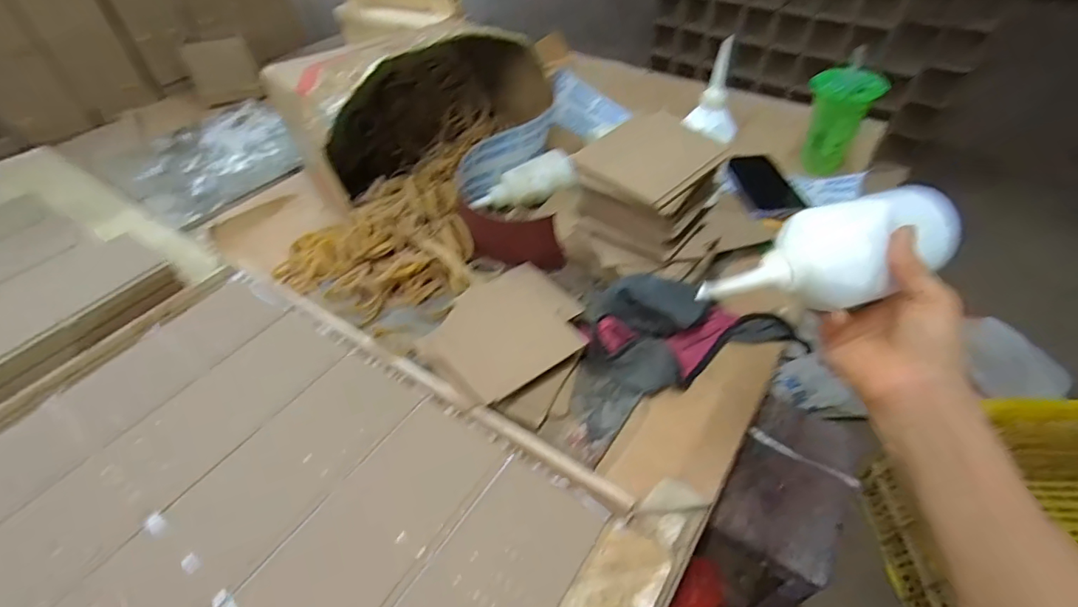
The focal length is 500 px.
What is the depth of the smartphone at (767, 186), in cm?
71.5
